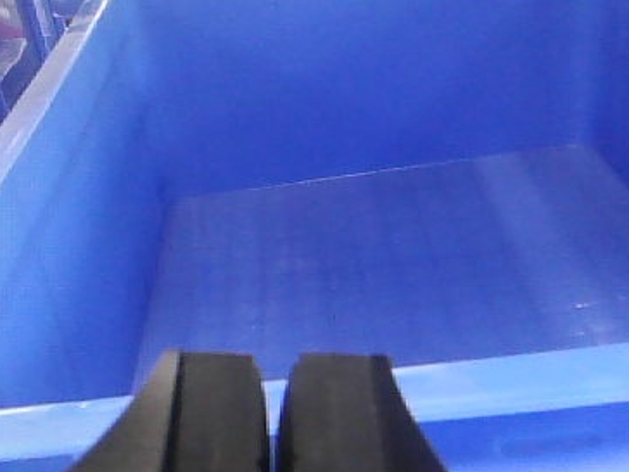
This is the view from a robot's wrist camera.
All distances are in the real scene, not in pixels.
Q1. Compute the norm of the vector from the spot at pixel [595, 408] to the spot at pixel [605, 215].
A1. approx. 35.3cm

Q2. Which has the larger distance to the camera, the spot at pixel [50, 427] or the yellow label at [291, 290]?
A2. I'd need a view that shows the yellow label, and this one doesn't.

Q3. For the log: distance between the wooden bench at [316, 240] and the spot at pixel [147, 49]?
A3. The camera can't see the wooden bench from here.

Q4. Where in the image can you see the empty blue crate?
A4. [405, 242]

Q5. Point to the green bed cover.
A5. I can't see the green bed cover here.

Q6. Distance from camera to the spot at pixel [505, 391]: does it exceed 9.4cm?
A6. yes

